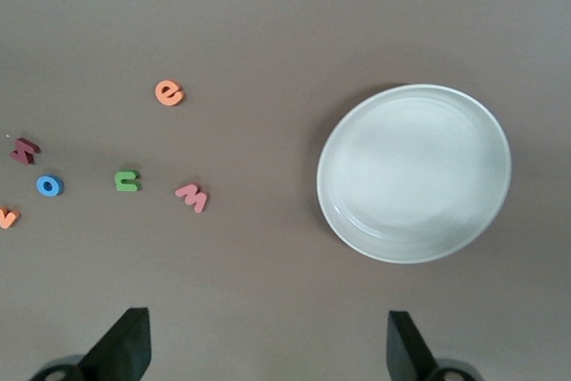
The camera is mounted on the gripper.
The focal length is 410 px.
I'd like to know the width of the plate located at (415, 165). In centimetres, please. 19.8
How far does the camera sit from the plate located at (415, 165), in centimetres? 43.5
